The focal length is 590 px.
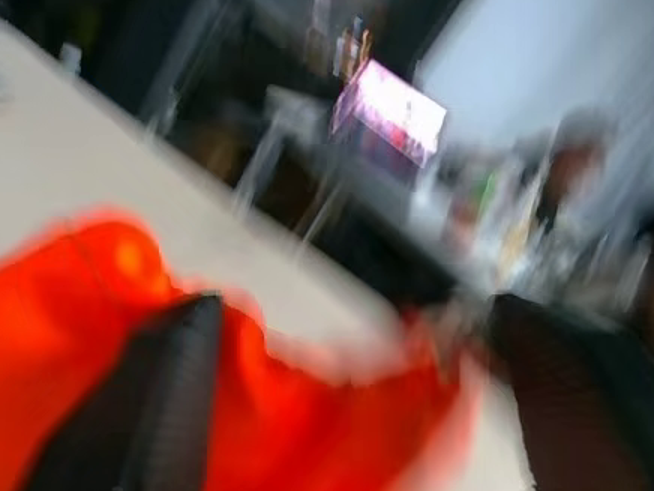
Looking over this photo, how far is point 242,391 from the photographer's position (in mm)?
106

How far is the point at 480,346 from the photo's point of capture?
0.336 feet

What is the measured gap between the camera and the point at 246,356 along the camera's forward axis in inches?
4.18

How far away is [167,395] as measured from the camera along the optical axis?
68 mm
